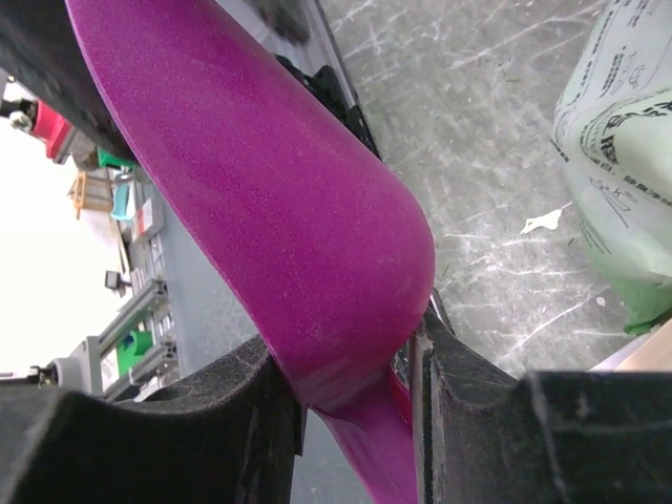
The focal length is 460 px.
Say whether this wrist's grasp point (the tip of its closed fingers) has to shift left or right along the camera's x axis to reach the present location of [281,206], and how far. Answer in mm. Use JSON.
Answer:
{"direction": "left", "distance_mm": 20}

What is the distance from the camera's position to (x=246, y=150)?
9.0 cm

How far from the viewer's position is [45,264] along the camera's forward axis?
262.1cm

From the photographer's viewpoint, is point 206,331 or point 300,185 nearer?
point 300,185

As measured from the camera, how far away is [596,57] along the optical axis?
9.80 inches

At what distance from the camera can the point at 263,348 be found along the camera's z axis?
0.10m

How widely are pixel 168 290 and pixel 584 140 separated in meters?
0.79

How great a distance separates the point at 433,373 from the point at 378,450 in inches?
2.09

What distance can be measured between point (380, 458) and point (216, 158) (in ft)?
0.30

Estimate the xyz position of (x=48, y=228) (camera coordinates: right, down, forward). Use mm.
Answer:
(-1567, -130, 2659)

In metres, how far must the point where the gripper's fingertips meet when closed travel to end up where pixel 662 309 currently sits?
0.27

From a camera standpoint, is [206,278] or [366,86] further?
[206,278]

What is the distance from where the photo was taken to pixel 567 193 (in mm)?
368

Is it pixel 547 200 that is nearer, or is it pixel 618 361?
pixel 618 361

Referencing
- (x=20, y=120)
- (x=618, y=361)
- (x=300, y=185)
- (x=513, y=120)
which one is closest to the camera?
(x=300, y=185)

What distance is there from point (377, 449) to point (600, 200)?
7.62 inches

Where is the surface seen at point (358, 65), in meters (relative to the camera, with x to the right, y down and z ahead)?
(0.030, -0.235, 0.572)

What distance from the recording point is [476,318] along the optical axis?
1.370 ft

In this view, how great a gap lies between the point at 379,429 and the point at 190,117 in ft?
0.30

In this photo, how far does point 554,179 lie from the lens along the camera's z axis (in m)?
0.38

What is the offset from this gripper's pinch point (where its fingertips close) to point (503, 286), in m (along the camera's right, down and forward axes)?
(0.143, 0.013, 0.252)

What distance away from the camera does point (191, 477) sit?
6.0cm

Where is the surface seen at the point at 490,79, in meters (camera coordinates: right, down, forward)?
(0.153, -0.170, 0.434)

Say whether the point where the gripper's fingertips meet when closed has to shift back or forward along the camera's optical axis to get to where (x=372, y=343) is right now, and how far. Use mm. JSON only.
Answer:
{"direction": "back", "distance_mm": 48}

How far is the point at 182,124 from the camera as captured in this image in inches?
3.43

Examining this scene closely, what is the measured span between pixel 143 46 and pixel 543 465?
0.09 m

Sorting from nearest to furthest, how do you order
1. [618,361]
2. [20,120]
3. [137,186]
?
[618,361] → [137,186] → [20,120]
